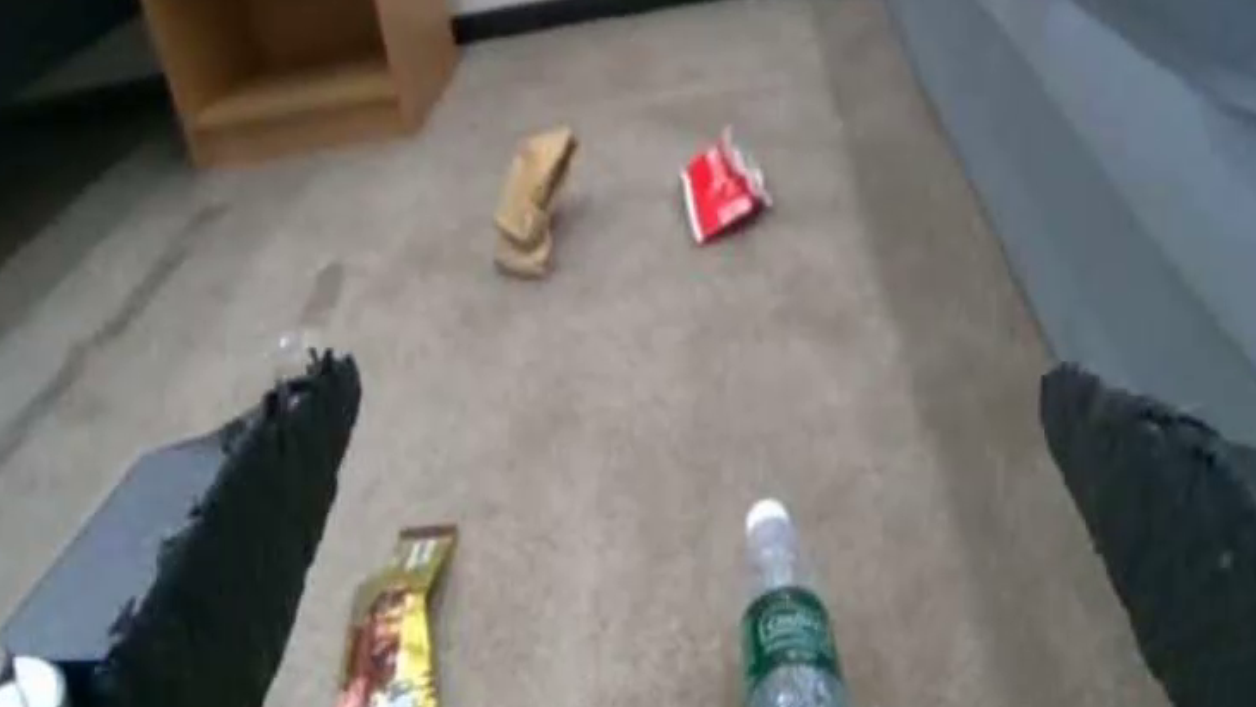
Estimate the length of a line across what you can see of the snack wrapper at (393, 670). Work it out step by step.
Actual span ≈ 7.2 cm
Edge pixels: (342, 668), (437, 672)
Apparent span = √((437 − 342)² + (672 − 668)²) = 95 px
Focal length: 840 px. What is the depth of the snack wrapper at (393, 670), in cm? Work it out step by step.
Depth = focal length × actual span / apparent span = 840 × 7.2 / 95 = 63.7 cm
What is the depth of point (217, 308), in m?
1.09
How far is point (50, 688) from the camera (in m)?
0.06
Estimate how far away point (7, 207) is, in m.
1.51
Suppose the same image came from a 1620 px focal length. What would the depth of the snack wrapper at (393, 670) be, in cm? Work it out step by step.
Depth = focal length × actual span / apparent span = 1620 × 7.2 / 95 = 122.8 cm
